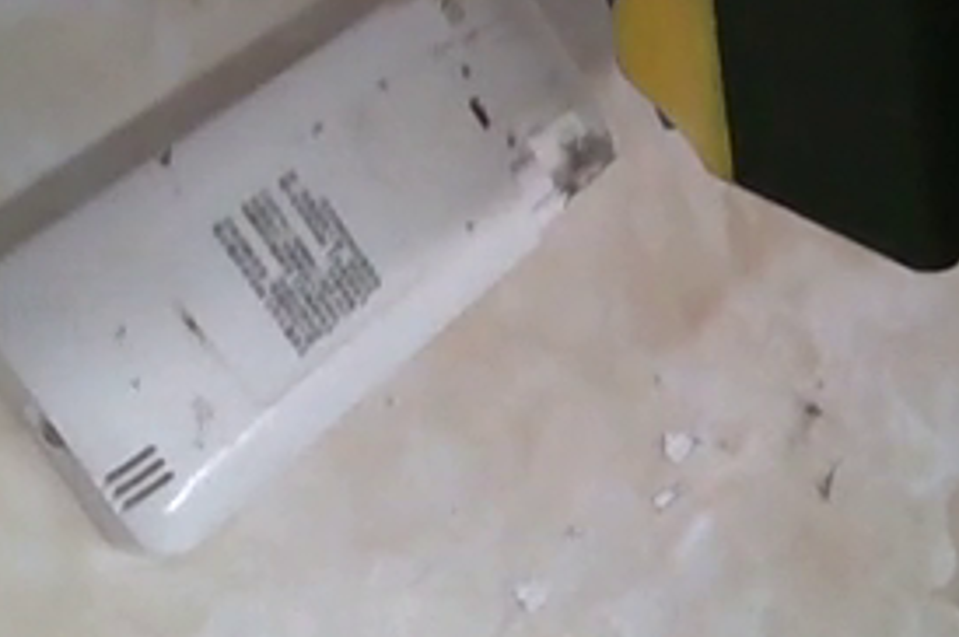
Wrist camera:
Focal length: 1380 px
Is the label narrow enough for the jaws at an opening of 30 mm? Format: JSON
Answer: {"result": true}
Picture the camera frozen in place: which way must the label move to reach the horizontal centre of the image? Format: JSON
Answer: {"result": "right"}
